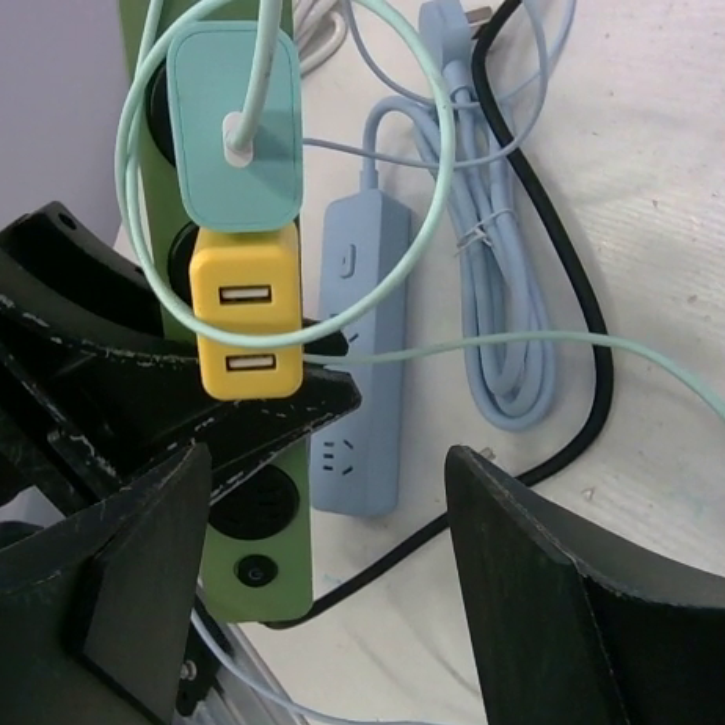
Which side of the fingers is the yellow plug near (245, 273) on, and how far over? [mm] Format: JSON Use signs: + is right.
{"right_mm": -19}
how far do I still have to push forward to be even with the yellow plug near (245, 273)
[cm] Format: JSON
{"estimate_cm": 2.8}
